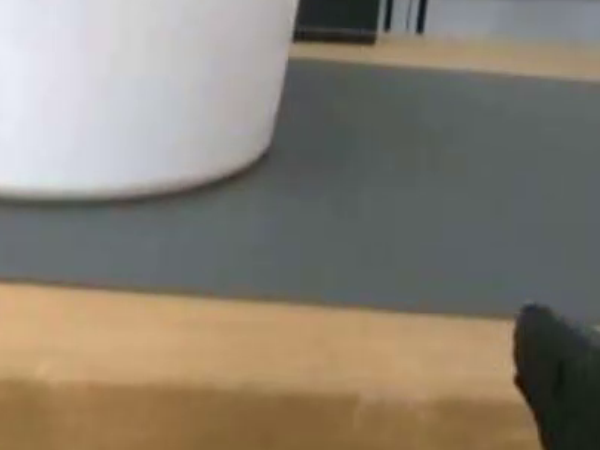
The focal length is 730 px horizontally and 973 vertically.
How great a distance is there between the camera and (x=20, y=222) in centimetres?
23.5

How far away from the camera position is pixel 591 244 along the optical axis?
28.1 cm

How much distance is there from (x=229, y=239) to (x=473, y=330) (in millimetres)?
82

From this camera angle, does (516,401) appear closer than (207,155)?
Yes

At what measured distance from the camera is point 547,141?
41.7 cm

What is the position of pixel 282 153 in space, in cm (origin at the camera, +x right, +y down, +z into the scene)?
(-0.9, -2.5, 34.4)

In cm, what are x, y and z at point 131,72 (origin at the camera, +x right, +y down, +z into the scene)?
(-5.7, -3.8, 24.1)

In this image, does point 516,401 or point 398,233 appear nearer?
point 516,401

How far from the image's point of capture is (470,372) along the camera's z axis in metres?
0.191

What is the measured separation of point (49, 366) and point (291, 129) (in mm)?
228

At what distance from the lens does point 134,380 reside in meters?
0.168

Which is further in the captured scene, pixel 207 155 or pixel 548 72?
pixel 548 72

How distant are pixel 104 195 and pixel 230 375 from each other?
103 millimetres

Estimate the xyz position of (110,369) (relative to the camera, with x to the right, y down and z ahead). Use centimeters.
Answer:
(-4.6, 2.6, 17.0)

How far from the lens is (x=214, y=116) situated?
272 millimetres

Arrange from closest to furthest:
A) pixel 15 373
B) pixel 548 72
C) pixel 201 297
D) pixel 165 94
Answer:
pixel 15 373 → pixel 201 297 → pixel 165 94 → pixel 548 72

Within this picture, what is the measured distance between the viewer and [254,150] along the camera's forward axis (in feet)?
1.011

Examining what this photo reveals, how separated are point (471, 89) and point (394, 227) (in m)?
0.277

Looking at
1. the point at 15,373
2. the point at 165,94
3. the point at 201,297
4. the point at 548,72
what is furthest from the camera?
the point at 548,72

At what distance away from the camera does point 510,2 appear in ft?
10.698

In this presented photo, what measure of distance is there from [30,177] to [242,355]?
103mm

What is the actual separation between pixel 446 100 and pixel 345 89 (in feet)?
0.208

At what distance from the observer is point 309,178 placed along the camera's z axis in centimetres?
31.3
